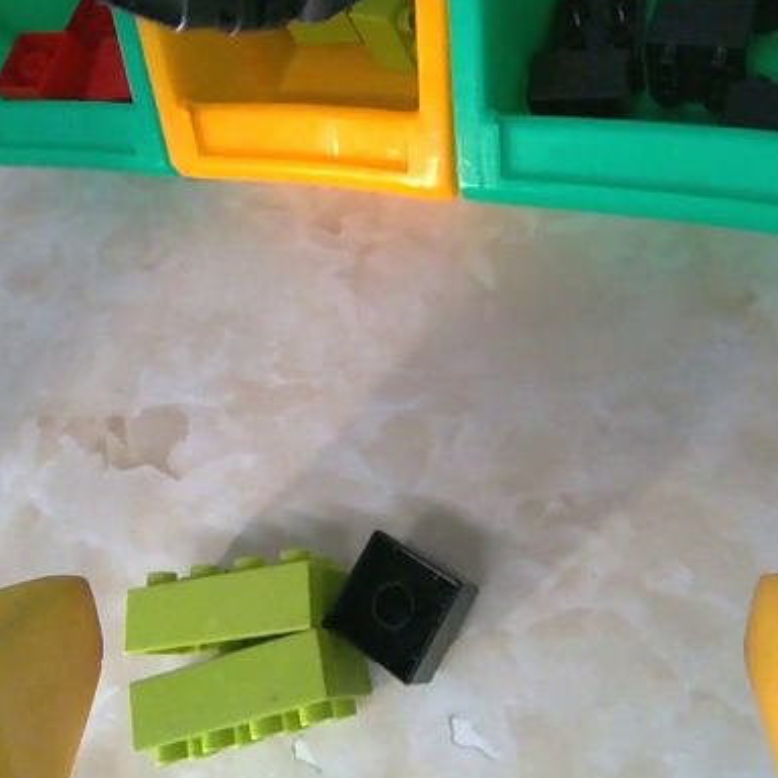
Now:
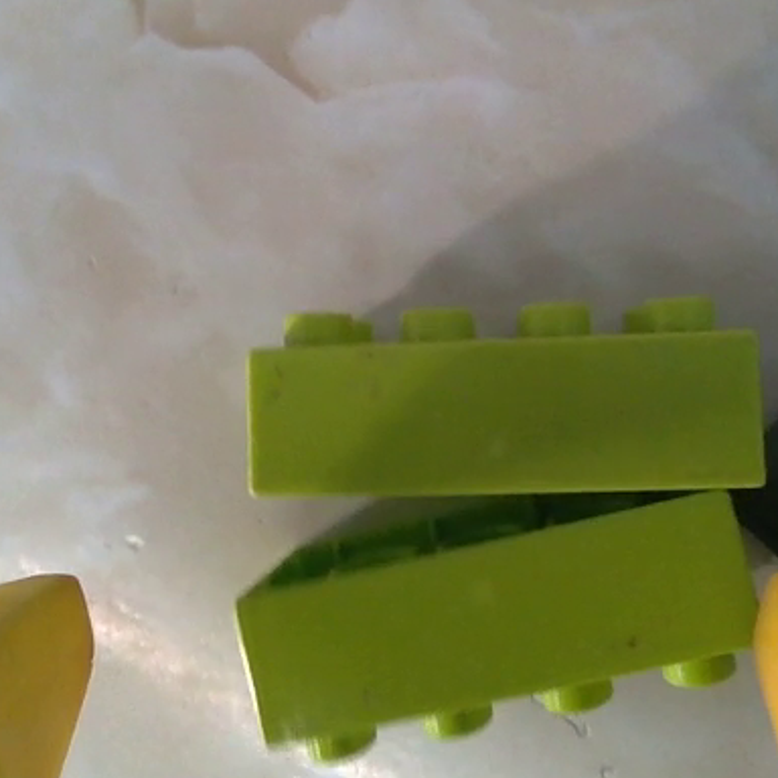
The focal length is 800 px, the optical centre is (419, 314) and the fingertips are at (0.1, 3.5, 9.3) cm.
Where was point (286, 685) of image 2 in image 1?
[144, 722]
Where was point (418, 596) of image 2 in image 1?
[192, 683]
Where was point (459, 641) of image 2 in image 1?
[207, 700]
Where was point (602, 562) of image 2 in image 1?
[261, 663]
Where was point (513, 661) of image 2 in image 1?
[229, 707]
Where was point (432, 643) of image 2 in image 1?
[197, 702]
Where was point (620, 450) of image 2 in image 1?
[261, 616]
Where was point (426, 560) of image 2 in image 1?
[201, 665]
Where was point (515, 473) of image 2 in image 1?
[220, 632]
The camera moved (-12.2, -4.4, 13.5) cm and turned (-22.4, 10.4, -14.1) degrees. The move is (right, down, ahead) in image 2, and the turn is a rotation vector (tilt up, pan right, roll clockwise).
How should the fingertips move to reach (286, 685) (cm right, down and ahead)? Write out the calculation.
In image 1: (144, 722)
Lens distortion: small
Without the rotation = (144, 722) rotated by (22.4, -10.4, 14.1) degrees = (-49, 306)
Disparity in y = 306 − 685 = -379 px
Pixels from centre = 306 − 314 = -8 px
Depth = (focal length × move down − pixels from centre × move ahead) ÷ disparity = (800 × (-4.4) − (-8) × 13.5) ÷ (-379) = (-3520 − (-108)) ÷ (-379) = -3412 ÷ (-379) = 9.0 cm
Right of the camera = (x − centre x) × depth ÷ focal length = (286 − 419) × 9.0 ÷ 800 = -1.5 cm
Down from the camera = (y − centre y) × depth ÷ focal length = (685 − 314) × 9.0 ÷ 800 = 4.2 cm
From the fingertips = (right, down, depth) − fingertips = (-1.5, 4.2, 9.0) − (0.1, 3.5, 9.3) = (-1.6, 0.7, -0.3) cm
Between the fingers? yes
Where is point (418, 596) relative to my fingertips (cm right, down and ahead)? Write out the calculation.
In image 1: (192, 683)
Lens distortion: small
Without the rotation = (192, 683) rotated by (22.4, -10.4, 14.1) degrees = (5, 281)
Disparity in x = 5 − 418 = -413 px
Pixels from centre = 5 − 419 = -414 px
Depth = (focal length × move right − pixels from centre × move ahead) ÷ disparity = (800 × (-12.2) − (-414) × 13.5) ÷ (-413) = (-9760 − (-5589)) ÷ (-413) = -4171 ÷ (-413) = 10.1 cm
Right of the camera = (x − centre x) × depth ÷ focal length = (418 − 419) × 10.1 ÷ 800 = 0.0 cm
Down from the camera = (y − centre y) × depth ÷ focal length = (596 − 314) × 10.1 ÷ 800 = 3.6 cm
From the fingertips = (right, down, depth) − fingertips = (0.0, 3.6, 10.1) − (0.1, 3.5, 9.3) = (-0.1, 0.1, 0.8) cm
Between the fingers? maybe
